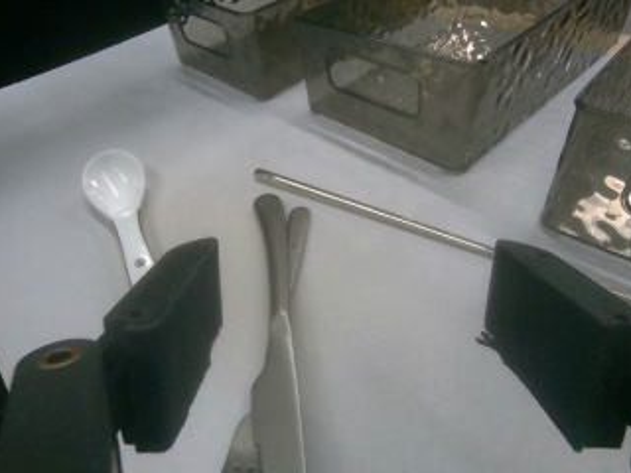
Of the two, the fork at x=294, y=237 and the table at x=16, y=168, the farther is the table.
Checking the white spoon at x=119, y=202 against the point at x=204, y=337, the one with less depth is the point at x=204, y=337.
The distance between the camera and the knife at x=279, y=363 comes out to 0.19 meters.
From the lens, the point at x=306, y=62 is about 0.33 meters away.
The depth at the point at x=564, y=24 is 0.29 meters.
